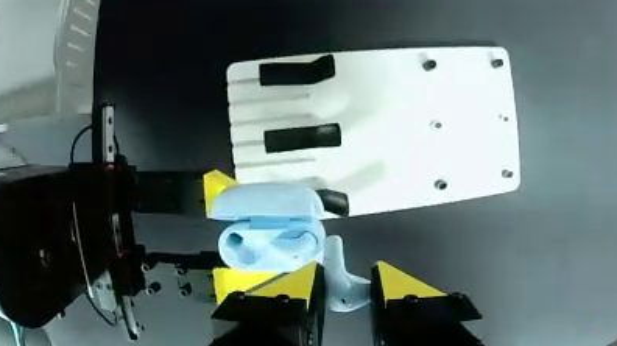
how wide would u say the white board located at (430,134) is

roughly 158 mm

